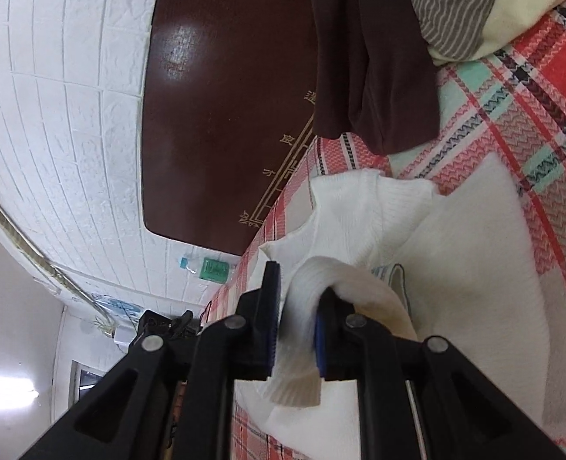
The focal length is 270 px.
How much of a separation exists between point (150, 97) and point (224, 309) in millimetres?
619

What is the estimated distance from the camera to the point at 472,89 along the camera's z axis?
11.5 cm

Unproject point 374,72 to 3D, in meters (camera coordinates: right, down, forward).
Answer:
(0.063, -0.107, 0.154)

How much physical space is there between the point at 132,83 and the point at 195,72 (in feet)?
0.413

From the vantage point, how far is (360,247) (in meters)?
0.196

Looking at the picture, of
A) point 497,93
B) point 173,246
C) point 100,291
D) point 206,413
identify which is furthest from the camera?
point 100,291

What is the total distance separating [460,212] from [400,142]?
0.083 meters

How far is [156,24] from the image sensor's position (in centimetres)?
21.6

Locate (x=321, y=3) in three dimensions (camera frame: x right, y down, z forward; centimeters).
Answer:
(2.4, -14.9, 13.1)

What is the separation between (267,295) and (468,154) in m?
0.130

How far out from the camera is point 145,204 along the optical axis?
0.536 meters

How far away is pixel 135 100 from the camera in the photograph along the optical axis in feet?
1.117

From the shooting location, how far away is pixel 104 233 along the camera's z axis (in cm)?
70.4

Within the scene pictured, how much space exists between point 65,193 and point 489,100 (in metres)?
0.827

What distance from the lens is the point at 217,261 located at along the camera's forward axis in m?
0.785

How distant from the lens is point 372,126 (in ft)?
0.602

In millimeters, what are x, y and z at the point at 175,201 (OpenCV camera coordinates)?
(-221, -54, 519)

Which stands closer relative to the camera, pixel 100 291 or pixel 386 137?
pixel 386 137

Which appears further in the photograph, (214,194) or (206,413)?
(214,194)

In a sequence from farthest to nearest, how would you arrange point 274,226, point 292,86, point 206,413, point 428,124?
1. point 274,226
2. point 292,86
3. point 428,124
4. point 206,413

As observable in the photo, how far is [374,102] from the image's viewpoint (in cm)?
16.9

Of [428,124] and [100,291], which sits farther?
[100,291]

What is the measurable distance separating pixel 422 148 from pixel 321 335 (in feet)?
0.460
